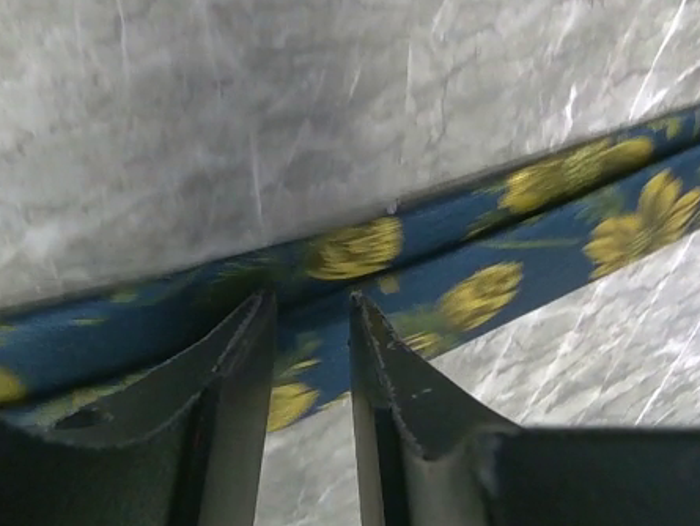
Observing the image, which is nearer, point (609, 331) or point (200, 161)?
point (200, 161)

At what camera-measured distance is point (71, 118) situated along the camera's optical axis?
0.375 ft

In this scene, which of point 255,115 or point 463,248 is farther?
point 463,248

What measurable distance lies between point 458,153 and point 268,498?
120 mm

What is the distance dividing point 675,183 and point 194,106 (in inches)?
5.93

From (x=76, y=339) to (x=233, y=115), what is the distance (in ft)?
0.198

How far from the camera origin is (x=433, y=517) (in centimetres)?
5.0

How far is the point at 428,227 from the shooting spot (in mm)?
163

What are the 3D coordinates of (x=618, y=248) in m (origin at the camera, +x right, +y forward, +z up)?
(0.086, 0.199, 0.005)

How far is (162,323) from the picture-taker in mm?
144

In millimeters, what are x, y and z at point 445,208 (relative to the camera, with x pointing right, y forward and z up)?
(25, 162, 14)

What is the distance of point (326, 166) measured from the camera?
144 millimetres

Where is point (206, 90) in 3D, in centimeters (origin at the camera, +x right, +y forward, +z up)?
(-2.9, 12.3, 3.5)

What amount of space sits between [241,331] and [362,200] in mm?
53

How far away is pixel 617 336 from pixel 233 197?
16.5 centimetres

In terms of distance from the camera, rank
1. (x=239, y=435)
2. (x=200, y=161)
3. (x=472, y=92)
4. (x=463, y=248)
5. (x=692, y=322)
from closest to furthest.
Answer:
(x=239, y=435) → (x=200, y=161) → (x=472, y=92) → (x=463, y=248) → (x=692, y=322)

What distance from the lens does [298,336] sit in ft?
0.528

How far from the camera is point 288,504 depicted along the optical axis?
0.657ft

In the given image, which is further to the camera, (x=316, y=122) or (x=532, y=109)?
(x=532, y=109)

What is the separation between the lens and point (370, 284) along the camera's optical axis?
0.164 metres

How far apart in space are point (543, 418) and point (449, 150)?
0.131 metres

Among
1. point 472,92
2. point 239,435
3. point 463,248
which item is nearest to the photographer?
point 239,435

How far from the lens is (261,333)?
0.426 feet
